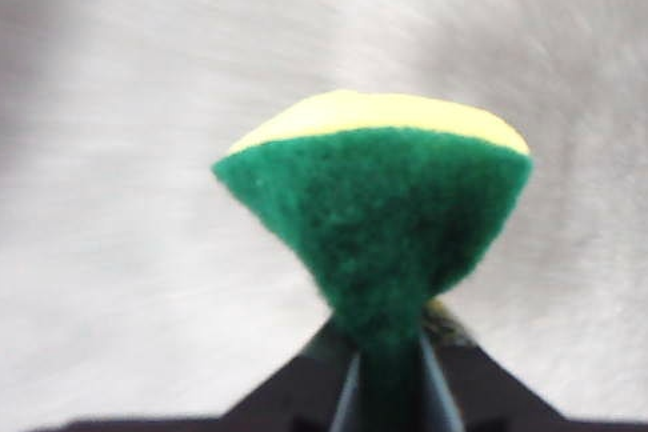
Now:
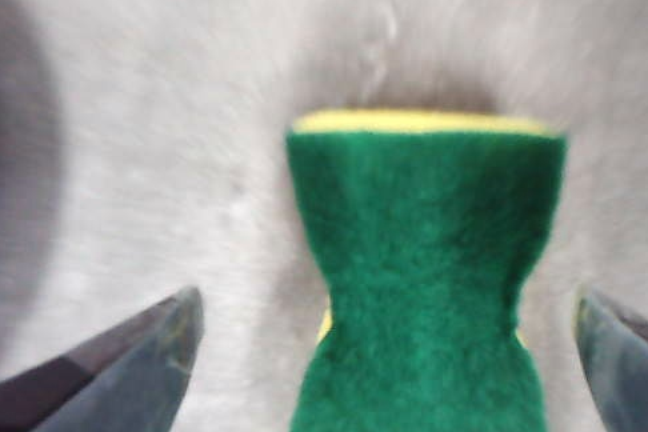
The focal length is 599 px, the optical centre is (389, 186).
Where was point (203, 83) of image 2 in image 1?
[317, 7]
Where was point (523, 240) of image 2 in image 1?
moved
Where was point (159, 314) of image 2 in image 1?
on the gripper
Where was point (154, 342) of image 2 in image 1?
on the gripper
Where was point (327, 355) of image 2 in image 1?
moved
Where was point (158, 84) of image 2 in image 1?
[280, 10]
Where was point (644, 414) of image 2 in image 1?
on the gripper
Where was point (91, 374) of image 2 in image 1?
on the gripper
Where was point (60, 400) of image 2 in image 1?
on the gripper
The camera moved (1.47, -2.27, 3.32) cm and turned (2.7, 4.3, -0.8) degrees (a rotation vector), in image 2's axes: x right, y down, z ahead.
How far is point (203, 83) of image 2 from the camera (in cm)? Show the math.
In image 1: (317, 7)
Lens distortion: small
Corrected for the turn = (317, 7) rotated by (-2.7, -4.3, 0.8) degrees = (274, 34)
Shift in x = 274 − 203 = 71 px
Pixels from centre = 274 − 389 = -115 px
Depth = (focal length × move right − pixels from centre × move ahead) / shift = (599 × 1.47 − (-115) × 3.32) / 71 = (880.53 − (-381.8)) / 71 = 1262.33 / 71 = 17.8 cm
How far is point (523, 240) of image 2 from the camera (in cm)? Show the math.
In image 1: it moved, so can't triangulate
Estimated depth ≈ 14.5 cm
